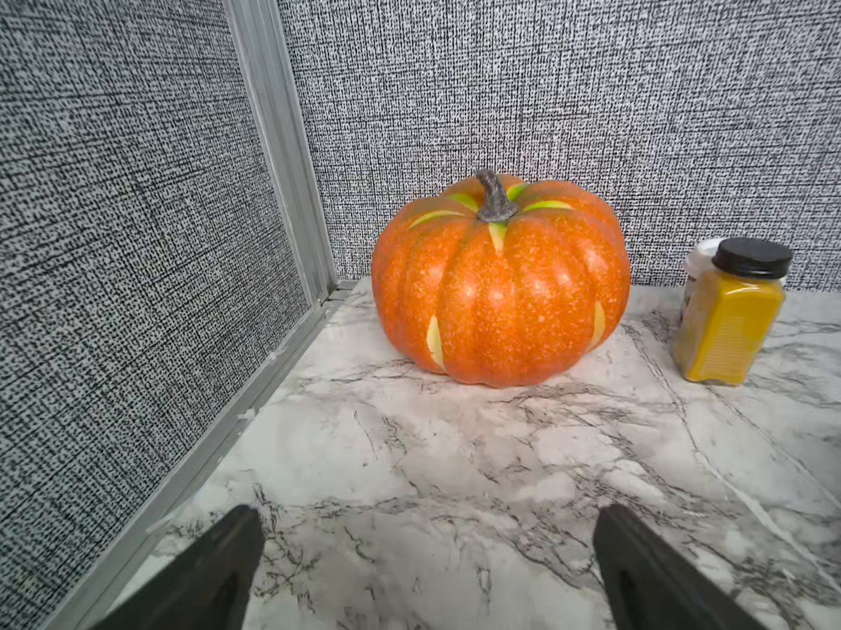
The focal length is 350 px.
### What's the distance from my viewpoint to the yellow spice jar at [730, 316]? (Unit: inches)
Maybe 10.1 in.

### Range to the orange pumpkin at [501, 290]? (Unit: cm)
Approximately 23.5 cm.

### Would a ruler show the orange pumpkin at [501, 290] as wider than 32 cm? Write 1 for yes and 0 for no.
0

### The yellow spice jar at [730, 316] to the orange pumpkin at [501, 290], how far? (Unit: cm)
It comes to 17.3 cm.

